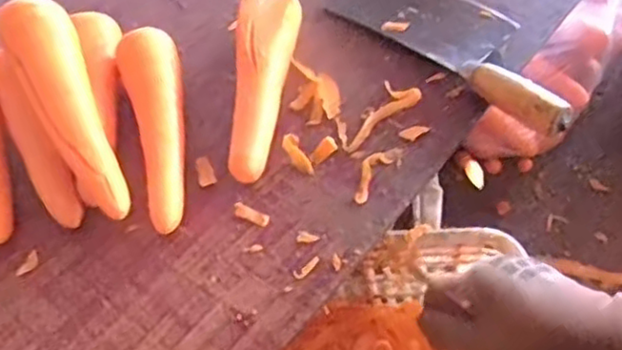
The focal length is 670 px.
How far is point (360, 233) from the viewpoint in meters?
0.497

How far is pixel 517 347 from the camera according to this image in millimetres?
361

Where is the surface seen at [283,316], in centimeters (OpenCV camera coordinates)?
(-1.7, 9.8, 47.2)

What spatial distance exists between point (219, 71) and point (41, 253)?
21.6 centimetres

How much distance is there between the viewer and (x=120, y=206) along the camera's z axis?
20.07 inches

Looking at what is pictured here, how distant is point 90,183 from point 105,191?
1.4cm

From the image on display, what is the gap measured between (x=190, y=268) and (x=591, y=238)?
0.595m

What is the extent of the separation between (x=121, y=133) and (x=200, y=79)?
3.41 inches

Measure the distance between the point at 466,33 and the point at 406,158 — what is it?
0.464ft

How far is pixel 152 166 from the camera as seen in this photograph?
538mm

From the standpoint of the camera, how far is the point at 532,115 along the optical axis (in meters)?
0.507

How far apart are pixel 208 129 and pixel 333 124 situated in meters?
0.106

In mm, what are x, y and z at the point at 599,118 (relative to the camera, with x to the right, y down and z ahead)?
(435, -85, 959)

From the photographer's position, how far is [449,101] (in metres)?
0.556

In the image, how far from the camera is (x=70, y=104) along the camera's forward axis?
0.530 meters

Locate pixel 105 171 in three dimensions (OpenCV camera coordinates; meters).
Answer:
(-0.149, -0.003, 0.517)

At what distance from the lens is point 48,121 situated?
529mm

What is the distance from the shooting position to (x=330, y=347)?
646 mm
